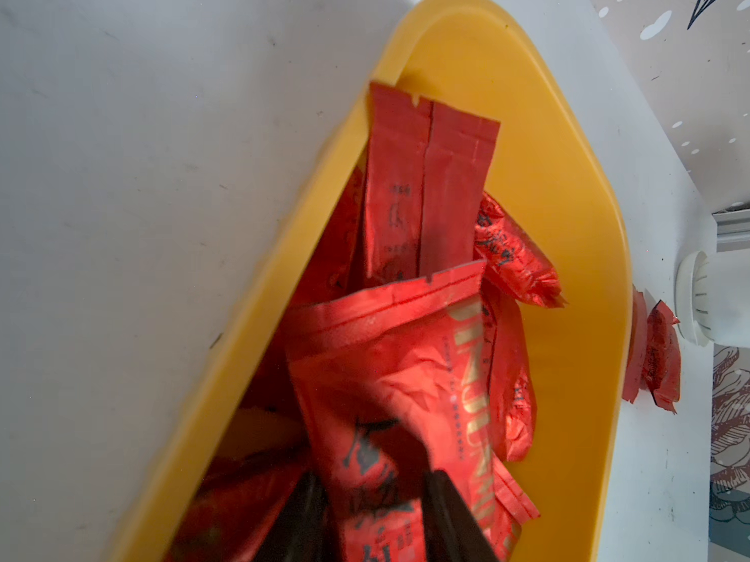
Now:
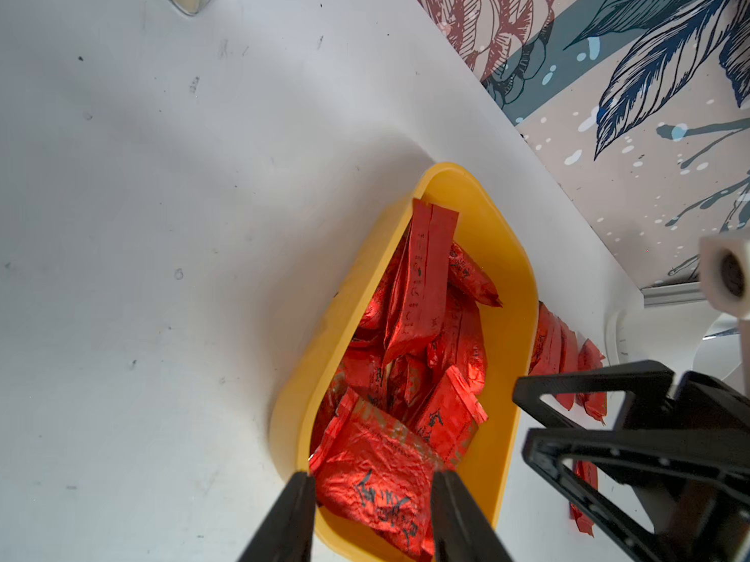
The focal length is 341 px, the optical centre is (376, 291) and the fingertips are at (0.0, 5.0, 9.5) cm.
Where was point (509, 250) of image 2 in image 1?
[581, 192]
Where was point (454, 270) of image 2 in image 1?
[484, 254]
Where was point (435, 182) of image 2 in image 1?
[434, 45]
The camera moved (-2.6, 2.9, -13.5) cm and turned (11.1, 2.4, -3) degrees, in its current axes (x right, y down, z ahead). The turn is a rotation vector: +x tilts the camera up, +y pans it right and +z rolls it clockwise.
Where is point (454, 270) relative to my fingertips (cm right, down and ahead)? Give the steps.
Same point in image 1: (484, 254)
Lens distortion: small
With the camera's turn undone = (484, 254) rotated by (-11.1, -2.4, 3) degrees = (468, 326)
Shift in y = 326 - 270 = 56 px
Pixels from centre = 326 - 291 = 35 px
Depth = (focal length · move down - pixels from centre · move ahead) / shift = (341 · 2.9 - 35 · (-13.5)) / 56 = (988.9 - (-472.5)) / 56 = 1461.4 / 56 = 26.1 cm
Right of the camera = (x - centre x) · depth / focal length = (454 - 376) · 26.1 / 341 = 6.0 cm
Down from the camera = (y - centre y) · depth / focal length = (270 - 291) · 26.1 / 341 = -1.6 cm
Offset = (right, down, depth) - fingertips = (6.0, -1.6, 26.1) - (0.0, 5.0, 9.5) = (6.0, -6.6, 16.6) cm
Would the fingertips close on that exact spot? no
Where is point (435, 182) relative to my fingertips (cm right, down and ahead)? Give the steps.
Same point in image 1: (434, 45)
Lens distortion: small
With the camera's turn undone = (434, 45) rotated by (-11.1, -2.4, 3) degrees = (424, 138)
Shift in y = 138 - 182 = -44 px
Pixels from centre = 138 - 291 = -153 px
Depth = (focal length · move down - pixels from centre · move ahead) / shift = (341 · 2.9 - (-153) · (-13.5)) / (-44) = (988.9 - 2065.5) / (-44) = -1076.6 / (-44) = 24.5 cm
Right of the camera ≈ 4.3 cm
Down from the camera ≈ -7.3 cm
Offset = (right, down, depth) - fingertips = (4.3, -7.3, 24.5) - (0.0, 5.0, 9.5) = (4.3, -12.3, 15.0) cm
Would the fingertips close on that exact spot? no
